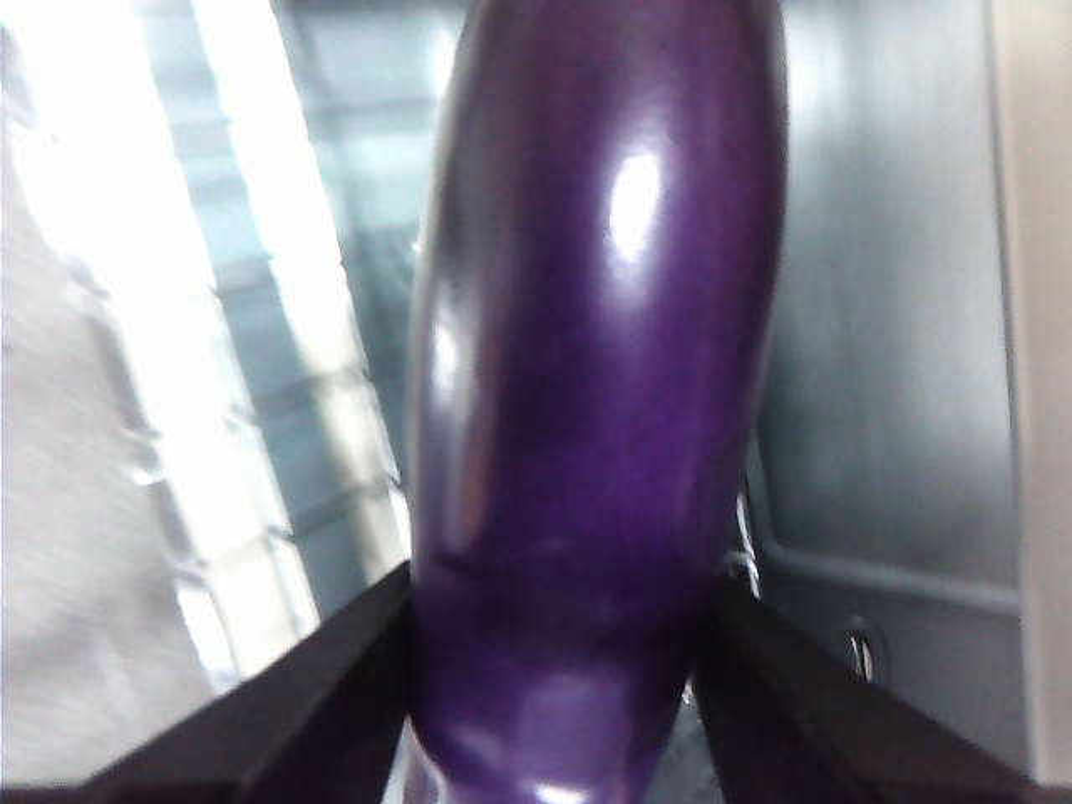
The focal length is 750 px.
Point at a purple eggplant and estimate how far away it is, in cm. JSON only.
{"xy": [605, 221], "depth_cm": 7.8}
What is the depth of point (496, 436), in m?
0.09
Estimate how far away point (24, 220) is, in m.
0.17
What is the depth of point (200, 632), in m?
0.20
